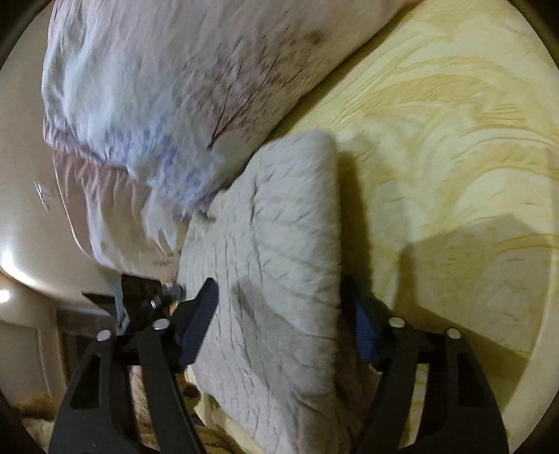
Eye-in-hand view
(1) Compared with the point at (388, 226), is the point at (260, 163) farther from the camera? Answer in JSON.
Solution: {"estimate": true}
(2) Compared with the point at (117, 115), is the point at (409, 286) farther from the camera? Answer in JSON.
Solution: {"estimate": false}
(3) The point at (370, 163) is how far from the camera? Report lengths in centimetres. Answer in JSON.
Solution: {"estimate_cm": 11.2}
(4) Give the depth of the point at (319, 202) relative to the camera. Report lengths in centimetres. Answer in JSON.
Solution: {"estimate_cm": 9.6}
